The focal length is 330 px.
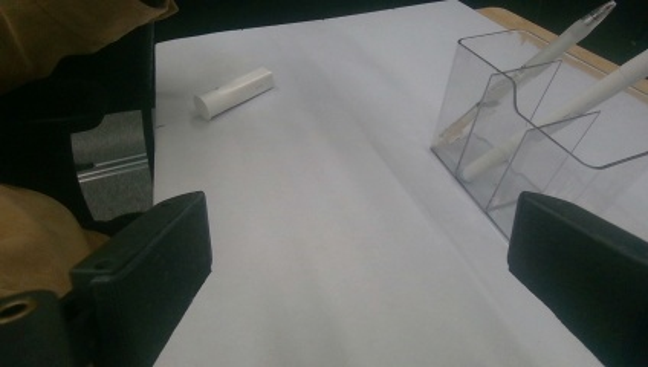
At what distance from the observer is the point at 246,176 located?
11.31 inches

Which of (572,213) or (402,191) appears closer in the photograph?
(572,213)

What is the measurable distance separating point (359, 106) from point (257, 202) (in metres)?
0.165

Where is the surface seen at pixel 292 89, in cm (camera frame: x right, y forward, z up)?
(-3.5, 38.3, 11.0)

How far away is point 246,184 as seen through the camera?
281 millimetres

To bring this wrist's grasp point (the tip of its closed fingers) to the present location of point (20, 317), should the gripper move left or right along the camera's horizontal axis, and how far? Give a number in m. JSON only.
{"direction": "left", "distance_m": 0.052}

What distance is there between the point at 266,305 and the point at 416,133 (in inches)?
8.47

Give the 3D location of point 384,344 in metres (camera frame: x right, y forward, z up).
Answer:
(0.036, 0.193, -0.094)

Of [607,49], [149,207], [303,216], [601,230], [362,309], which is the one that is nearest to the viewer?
[601,230]

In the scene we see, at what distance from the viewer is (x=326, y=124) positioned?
338mm

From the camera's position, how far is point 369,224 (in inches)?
9.96

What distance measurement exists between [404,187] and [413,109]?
0.386ft

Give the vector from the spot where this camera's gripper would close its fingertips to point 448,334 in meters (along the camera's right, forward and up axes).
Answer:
(0.066, 0.084, -0.081)

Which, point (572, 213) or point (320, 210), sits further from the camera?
point (320, 210)

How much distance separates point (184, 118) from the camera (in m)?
0.345

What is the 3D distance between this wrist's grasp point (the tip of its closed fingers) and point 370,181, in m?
0.174

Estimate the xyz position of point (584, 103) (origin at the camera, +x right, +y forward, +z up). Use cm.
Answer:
(16.3, 20.5, 5.1)

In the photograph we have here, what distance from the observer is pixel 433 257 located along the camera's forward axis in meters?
0.233

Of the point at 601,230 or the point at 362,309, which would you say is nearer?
the point at 601,230

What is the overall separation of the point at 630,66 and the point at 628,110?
26mm

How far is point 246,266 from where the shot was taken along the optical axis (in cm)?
22.8

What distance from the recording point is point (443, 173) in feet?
0.951

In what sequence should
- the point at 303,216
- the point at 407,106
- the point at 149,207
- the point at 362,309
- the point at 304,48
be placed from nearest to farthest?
the point at 362,309
the point at 303,216
the point at 407,106
the point at 304,48
the point at 149,207

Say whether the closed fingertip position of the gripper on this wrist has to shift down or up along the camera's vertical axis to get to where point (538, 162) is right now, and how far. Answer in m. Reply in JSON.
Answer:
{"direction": "up", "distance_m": 0.021}

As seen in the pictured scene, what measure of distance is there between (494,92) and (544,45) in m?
0.069

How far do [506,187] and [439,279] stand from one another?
0.079m

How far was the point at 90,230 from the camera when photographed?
355 millimetres
